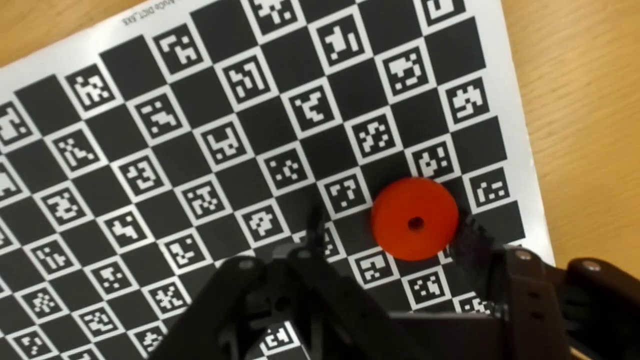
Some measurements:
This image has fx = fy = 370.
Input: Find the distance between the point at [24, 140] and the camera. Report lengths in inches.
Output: 6.0
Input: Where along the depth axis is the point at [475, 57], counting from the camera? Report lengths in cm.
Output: 14.4
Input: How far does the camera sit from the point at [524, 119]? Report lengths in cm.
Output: 15.3
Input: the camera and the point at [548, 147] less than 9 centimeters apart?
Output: No
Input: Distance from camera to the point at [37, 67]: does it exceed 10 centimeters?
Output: Yes
